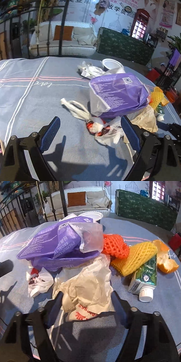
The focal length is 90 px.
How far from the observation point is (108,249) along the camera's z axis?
0.130m

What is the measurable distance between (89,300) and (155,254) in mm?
150

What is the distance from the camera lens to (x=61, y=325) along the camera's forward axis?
0.382 ft

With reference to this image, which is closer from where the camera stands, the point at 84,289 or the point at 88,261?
the point at 84,289

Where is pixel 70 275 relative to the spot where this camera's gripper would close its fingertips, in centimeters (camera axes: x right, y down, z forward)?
(-3.0, -3.0, 0.8)

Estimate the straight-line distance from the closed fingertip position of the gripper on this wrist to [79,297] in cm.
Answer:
2.9

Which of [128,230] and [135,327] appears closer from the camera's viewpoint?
[135,327]

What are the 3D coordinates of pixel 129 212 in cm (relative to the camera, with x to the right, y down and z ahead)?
(96.3, -142.7, 156.7)

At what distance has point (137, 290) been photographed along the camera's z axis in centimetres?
14.0

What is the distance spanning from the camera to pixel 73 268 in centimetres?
13.6

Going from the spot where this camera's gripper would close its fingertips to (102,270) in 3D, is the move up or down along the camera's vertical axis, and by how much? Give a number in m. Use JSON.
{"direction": "up", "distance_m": 0.037}

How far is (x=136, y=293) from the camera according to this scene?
145 mm

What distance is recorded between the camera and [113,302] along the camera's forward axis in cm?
9.8

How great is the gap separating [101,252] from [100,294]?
63 millimetres

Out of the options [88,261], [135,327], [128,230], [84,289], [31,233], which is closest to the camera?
[135,327]

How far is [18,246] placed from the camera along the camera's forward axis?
0.297 metres

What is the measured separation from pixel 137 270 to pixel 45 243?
17.7 centimetres

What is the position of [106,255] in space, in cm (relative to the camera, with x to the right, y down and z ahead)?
(2.4, -2.4, 13.0)

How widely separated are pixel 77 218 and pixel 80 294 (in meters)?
0.135

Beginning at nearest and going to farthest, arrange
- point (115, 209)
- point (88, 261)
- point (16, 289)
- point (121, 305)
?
point (121, 305) → point (88, 261) → point (16, 289) → point (115, 209)

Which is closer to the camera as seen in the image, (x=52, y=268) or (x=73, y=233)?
(x=73, y=233)

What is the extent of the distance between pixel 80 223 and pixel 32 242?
0.117 meters

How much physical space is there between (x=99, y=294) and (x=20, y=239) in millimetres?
522

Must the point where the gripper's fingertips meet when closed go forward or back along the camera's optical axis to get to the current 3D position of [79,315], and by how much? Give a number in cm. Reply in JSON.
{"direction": "back", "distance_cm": 2.4}

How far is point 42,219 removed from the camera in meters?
1.190

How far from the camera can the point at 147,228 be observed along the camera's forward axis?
4.587ft

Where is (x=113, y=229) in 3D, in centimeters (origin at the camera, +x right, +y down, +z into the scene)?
(8.8, -15.7, 28.7)
